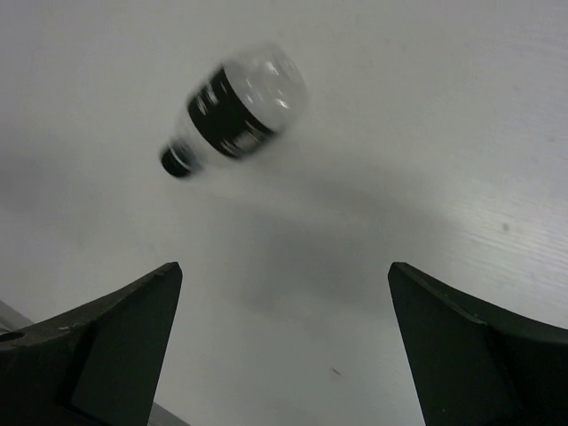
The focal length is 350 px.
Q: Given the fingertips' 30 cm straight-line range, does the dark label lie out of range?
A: no
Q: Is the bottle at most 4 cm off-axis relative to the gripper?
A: yes
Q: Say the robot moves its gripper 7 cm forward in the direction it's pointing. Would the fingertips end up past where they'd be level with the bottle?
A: no
